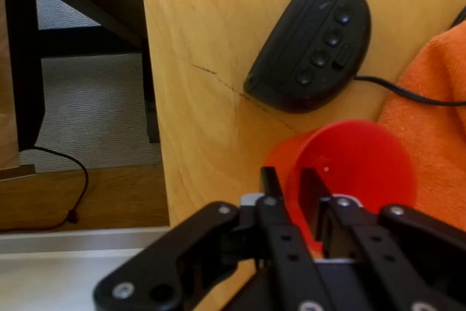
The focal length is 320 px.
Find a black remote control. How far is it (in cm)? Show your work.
Location: (306, 65)
Endpoints: (273, 29), (356, 73)
Apparent span = sqrt((356 - 273)^2 + (73 - 29)^2) = 94 px
Actual span ≈ 6.4 cm
Depth = focal length * actual span / apparent span = 320 * 6.4 / 94 = 21.8 cm
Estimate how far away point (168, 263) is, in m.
0.091
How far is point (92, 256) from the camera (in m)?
0.986
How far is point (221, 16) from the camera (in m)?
0.256
